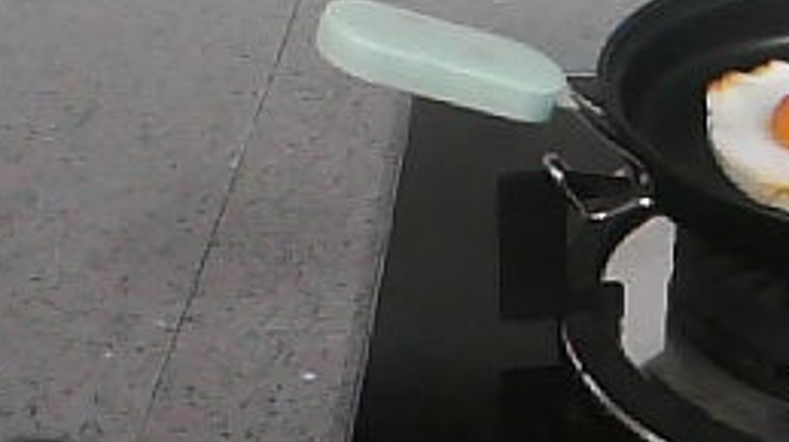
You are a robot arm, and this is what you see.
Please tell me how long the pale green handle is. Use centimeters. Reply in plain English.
Estimated 6.4 centimeters.

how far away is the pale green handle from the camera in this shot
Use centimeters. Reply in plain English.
Its depth is about 37.1 centimeters.

